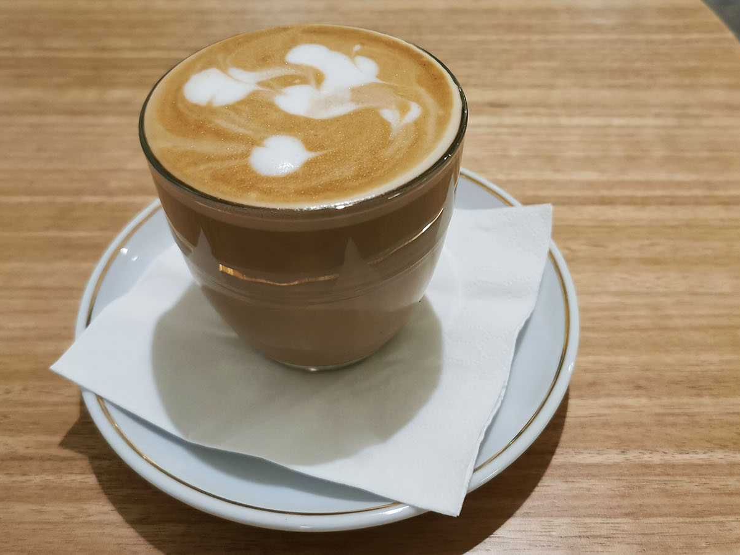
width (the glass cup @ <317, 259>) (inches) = 3.5
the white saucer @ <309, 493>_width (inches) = 5.2
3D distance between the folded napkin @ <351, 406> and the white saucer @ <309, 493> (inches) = 1.3
